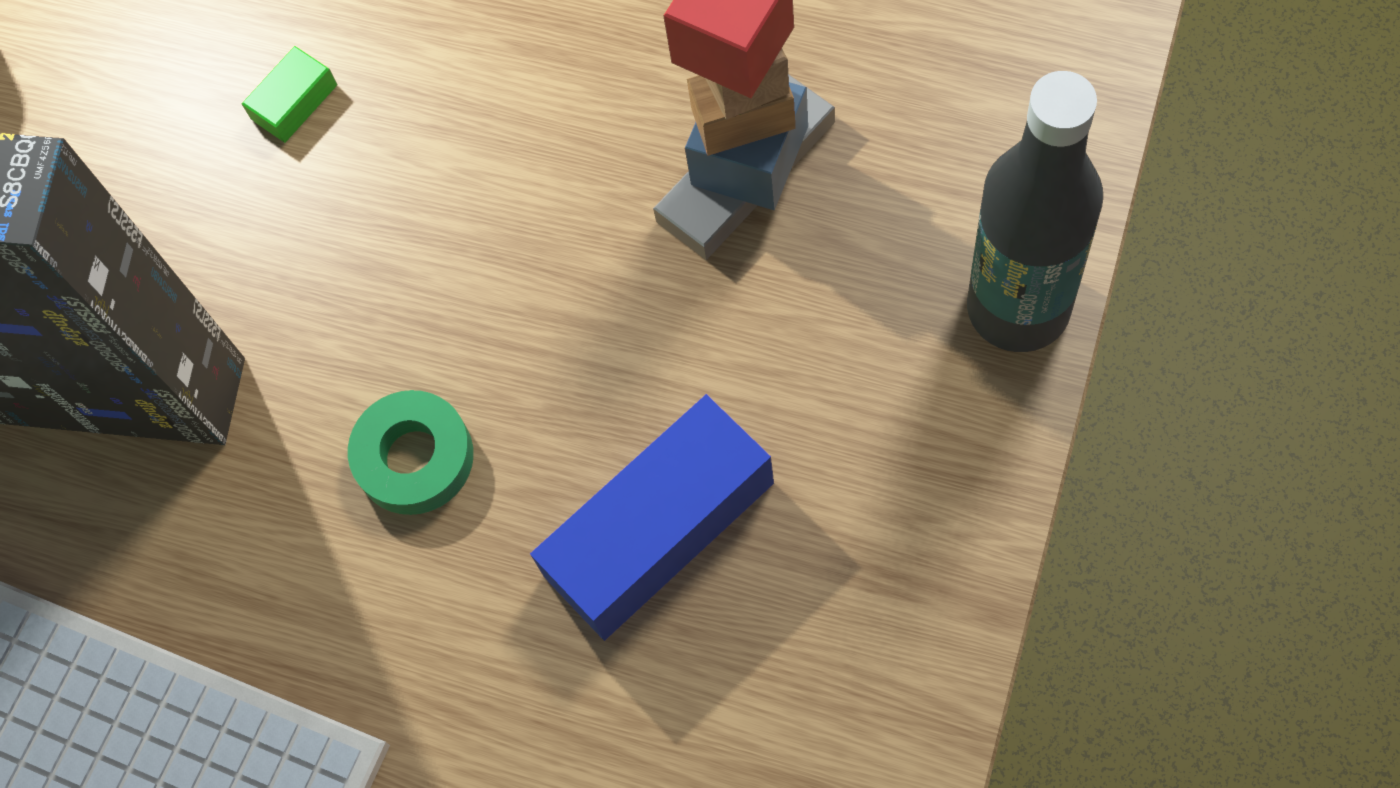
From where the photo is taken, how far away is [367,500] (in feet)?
3.371

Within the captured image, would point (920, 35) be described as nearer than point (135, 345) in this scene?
No

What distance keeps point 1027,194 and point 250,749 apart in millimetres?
500

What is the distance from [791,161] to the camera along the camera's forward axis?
105.3cm

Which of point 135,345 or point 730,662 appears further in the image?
point 730,662

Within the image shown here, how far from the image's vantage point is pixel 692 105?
101.0cm

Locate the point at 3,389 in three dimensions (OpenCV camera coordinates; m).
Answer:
(-0.385, -0.002, 0.999)

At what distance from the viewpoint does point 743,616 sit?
38.83 inches

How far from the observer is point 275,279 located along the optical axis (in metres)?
1.083

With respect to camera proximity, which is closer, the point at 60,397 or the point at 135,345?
the point at 135,345

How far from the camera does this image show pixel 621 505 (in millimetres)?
966

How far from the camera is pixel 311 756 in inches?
37.78

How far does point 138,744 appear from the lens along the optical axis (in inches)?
38.18

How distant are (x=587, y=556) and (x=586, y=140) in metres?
0.280

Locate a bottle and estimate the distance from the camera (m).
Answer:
(1037,221), 0.889 m

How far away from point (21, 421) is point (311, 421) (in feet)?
0.557

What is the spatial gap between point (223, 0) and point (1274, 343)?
3.791 feet

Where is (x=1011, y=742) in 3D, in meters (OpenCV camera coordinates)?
(0.299, 0.335, 1.733)
